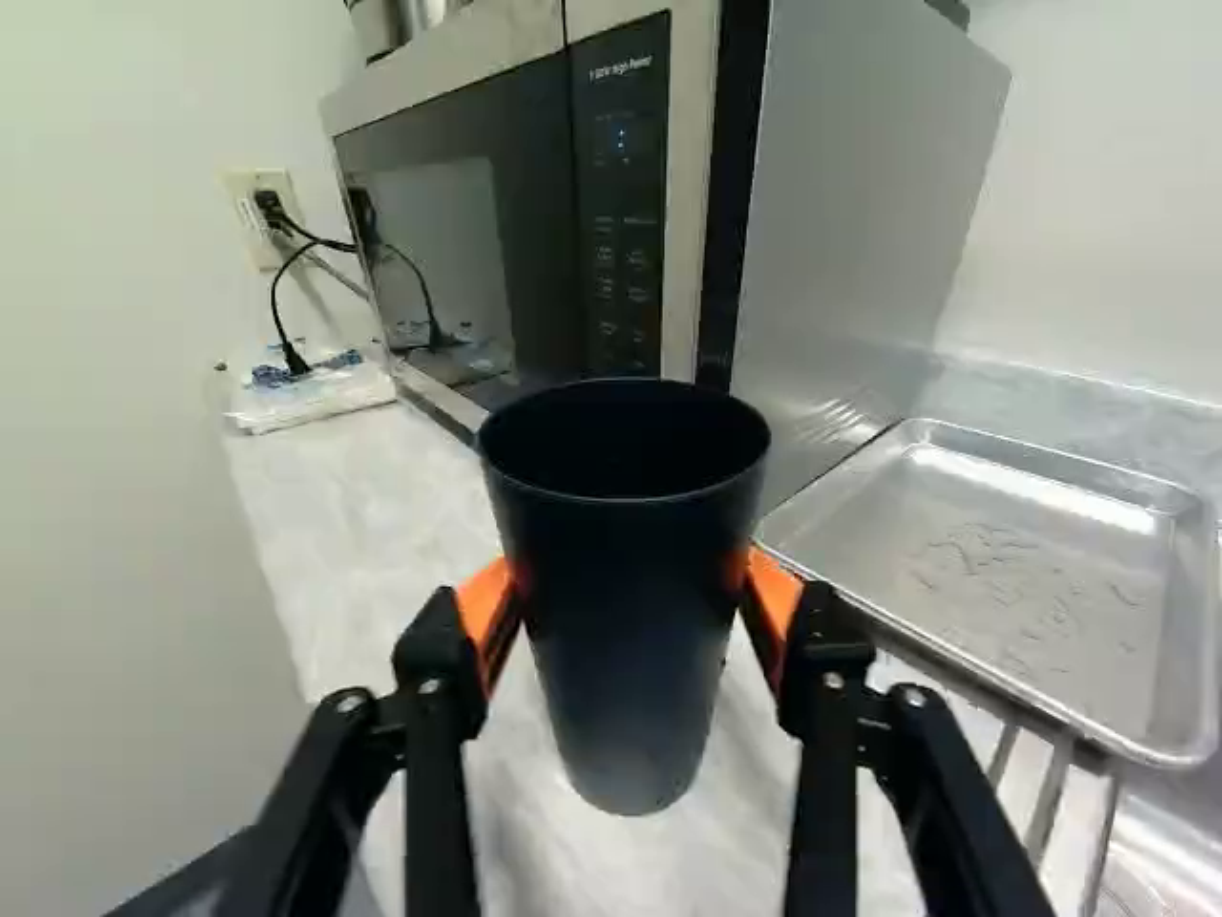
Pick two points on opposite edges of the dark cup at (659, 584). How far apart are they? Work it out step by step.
Physical size ≈ 6.8 cm
Edges: (526, 620), (746, 562)
Apparent size = √((746 - 526)² + (620 - 562)²) = 228 px
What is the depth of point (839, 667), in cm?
11.7
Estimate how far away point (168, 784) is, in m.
0.726
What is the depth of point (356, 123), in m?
0.396
